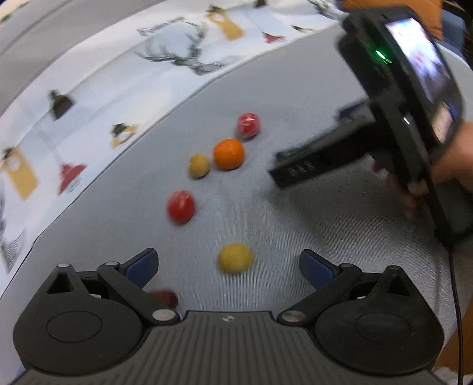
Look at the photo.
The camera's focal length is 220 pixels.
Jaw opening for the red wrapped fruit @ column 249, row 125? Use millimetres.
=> 29
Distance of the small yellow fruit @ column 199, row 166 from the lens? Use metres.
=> 0.245
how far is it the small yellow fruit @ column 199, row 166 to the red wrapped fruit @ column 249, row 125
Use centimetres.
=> 7.8
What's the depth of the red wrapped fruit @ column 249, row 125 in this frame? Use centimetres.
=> 25.5
